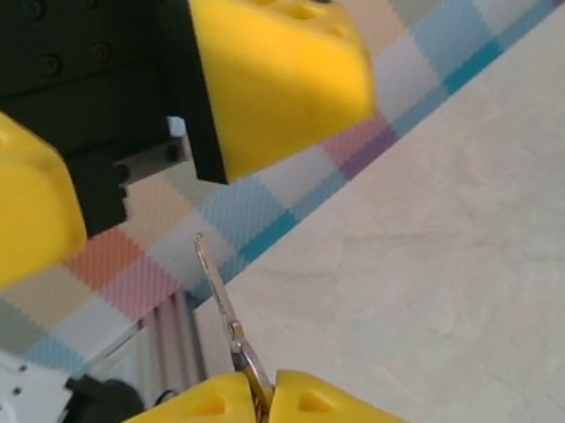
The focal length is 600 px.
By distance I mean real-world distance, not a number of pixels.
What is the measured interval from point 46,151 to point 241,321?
1.965 ft

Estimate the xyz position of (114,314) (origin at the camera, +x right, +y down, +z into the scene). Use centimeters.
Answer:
(-22.6, 13.8, 80.2)

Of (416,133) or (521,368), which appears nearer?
(521,368)

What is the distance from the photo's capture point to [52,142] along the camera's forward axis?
15.8 centimetres

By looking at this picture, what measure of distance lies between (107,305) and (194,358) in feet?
0.602

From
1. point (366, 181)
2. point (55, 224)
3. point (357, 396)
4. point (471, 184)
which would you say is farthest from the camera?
point (366, 181)

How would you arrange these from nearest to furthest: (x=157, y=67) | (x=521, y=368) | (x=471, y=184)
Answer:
1. (x=157, y=67)
2. (x=521, y=368)
3. (x=471, y=184)

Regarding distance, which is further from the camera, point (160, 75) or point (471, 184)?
point (471, 184)

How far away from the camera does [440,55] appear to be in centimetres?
76.7

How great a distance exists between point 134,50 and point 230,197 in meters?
0.604

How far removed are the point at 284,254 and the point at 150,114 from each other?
0.533 m

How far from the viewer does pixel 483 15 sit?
761 mm

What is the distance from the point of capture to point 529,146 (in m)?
0.571

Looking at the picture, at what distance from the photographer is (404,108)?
78.6cm

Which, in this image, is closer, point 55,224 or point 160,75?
point 55,224

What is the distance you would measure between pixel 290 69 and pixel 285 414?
87 millimetres

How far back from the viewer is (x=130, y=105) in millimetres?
174

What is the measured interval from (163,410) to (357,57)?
0.270ft

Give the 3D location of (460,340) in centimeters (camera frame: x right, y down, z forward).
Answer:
(13.6, 9.8, 47.0)

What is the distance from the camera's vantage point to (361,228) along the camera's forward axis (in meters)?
0.648

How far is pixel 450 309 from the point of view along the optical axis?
0.496 m

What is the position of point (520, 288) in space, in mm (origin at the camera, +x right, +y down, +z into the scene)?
(181, 58, 468)

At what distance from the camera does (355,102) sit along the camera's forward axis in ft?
0.433
